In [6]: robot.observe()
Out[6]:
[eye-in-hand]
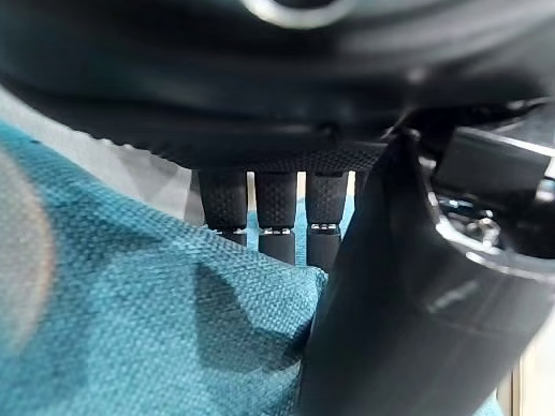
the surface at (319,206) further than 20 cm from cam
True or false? false
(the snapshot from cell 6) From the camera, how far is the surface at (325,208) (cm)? 13.3
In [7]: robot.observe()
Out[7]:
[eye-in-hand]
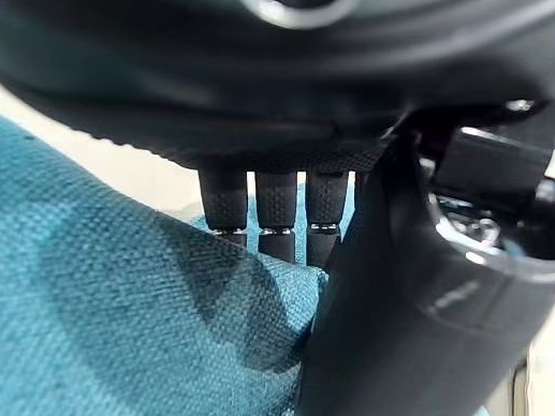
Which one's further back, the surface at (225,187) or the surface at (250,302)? surface at (225,187)
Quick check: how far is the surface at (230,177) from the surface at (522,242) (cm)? 8.7
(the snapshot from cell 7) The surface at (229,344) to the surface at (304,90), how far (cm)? 6.1
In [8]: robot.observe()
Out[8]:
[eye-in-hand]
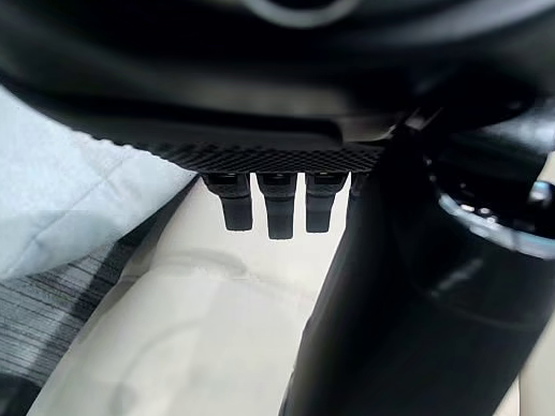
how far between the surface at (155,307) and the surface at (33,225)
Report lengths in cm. 10.3
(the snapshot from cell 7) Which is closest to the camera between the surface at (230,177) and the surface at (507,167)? surface at (507,167)
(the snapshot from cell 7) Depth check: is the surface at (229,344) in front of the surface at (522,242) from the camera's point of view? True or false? false
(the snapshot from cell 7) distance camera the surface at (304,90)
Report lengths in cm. 5.4
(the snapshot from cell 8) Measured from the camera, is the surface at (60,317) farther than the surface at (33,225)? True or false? true
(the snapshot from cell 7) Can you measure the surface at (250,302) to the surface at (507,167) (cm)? 6.4
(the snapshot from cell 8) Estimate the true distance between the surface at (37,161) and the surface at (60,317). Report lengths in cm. 38.2
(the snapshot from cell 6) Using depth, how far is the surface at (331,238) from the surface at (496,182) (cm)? 8.4
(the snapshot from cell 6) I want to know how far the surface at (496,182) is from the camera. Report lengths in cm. 6.0
